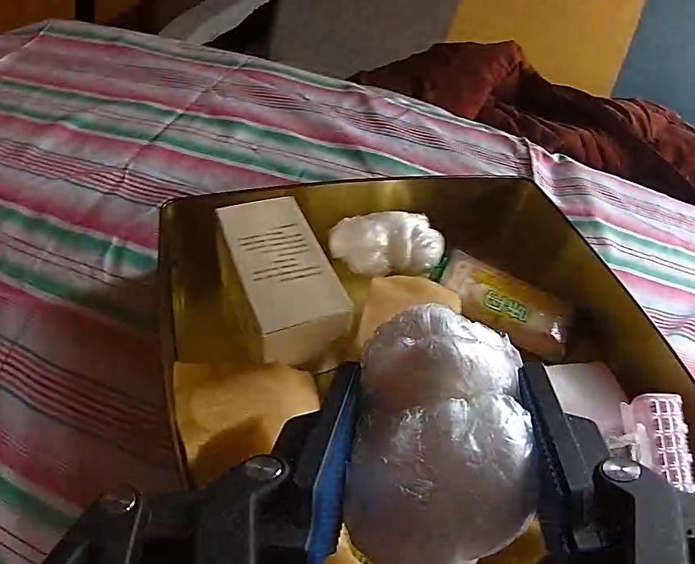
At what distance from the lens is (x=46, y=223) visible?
0.32 m

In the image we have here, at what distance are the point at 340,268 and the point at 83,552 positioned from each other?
27.9 centimetres

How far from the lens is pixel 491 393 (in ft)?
0.33

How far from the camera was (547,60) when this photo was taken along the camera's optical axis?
34.56 inches

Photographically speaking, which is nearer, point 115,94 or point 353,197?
point 353,197

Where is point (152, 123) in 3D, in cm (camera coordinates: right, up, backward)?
(-18.7, 14.1, -42.0)

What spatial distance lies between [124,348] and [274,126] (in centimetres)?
26.0

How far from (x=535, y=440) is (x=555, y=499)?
0.02m

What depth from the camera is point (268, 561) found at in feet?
0.22

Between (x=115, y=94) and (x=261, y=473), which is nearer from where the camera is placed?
(x=261, y=473)

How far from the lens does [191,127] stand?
42.3 centimetres

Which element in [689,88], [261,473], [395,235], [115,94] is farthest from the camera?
[689,88]

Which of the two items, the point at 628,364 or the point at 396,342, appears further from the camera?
the point at 628,364

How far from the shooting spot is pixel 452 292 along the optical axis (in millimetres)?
285

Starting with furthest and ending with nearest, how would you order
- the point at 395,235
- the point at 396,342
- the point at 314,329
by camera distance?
the point at 395,235, the point at 314,329, the point at 396,342

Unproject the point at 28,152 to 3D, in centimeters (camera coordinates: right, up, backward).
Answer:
(-29.6, 10.6, -36.9)

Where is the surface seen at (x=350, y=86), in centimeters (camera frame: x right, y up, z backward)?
(-0.2, 21.6, -51.9)

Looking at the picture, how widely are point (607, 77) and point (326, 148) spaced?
77.5 centimetres

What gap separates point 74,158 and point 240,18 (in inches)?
20.29

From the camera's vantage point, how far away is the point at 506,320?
0.972 ft

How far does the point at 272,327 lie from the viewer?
0.23 meters

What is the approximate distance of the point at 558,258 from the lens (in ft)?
1.09

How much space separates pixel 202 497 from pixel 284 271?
0.18m
